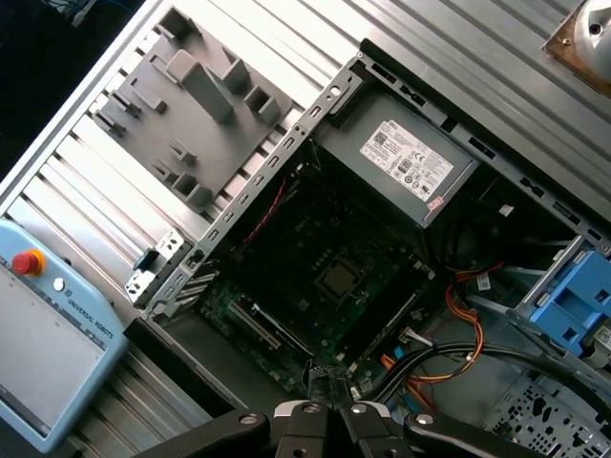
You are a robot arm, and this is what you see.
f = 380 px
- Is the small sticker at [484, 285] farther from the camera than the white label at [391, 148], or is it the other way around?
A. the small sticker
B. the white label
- A
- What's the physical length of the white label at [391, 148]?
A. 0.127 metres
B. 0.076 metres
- B
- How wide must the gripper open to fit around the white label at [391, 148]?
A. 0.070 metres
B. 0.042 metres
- B
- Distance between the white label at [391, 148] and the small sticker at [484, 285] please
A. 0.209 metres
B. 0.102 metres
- A
